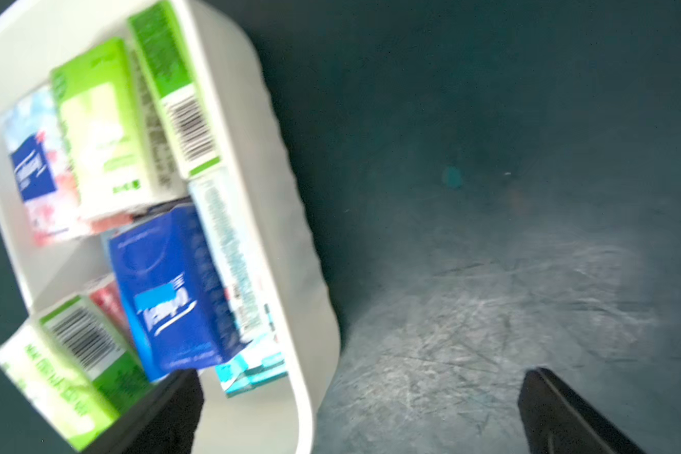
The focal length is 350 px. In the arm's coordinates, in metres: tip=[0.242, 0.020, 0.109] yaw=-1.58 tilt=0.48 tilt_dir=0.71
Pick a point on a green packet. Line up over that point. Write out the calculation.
Green packet: at (159, 40)
Where the gripper would land: (417, 278)
Gap right in the image ≈ -0.115 m
Gap up in the image ≈ 0.112 m
Image right, in the arm's axes = (cos(yaw), sin(yaw)) = (cos(-1.58), sin(-1.58)) = (-0.009, -1.000)
Image up, in the arm's axes = (-sin(yaw), cos(yaw)) = (1.000, -0.009)
Move = gap right × image right + gap up × image up = -0.115 × (-0.009, -1.000) + 0.112 × (1.000, -0.009) = (0.113, 0.114) m
Target = tip + move = (0.242, 0.020) + (0.113, 0.114) = (0.355, 0.134) m
Distance to move = √(0.113² + 0.114²) = 0.161 m
Lined up already (within 0.02 m)? 0.161 ≥ 0.02, so no
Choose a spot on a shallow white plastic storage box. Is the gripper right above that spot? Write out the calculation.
Shallow white plastic storage box: at (255, 433)
Where the gripper would land: (417, 278)
Gap right in the image ≈ -0.076 m
Gap up in the image ≈ -0.074 m
Image right, in the arm's axes = (cos(yaw), sin(yaw)) = (cos(-1.58), sin(-1.58)) = (-0.009, -1.000)
Image up, in the arm's axes = (-sin(yaw), cos(yaw)) = (1.000, -0.009)
Move = gap right × image right + gap up × image up = -0.076 × (-0.009, -1.000) + (-0.074) × (1.000, -0.009) = (-0.073, 0.077) m
Target = tip + move = (0.242, 0.020) + (-0.073, 0.077) = (0.169, 0.097) m
Distance to move = √((-0.073)² + 0.077²) = 0.106 m
Lined up (within 0.02 m)? 0.106 ≥ 0.02, so no
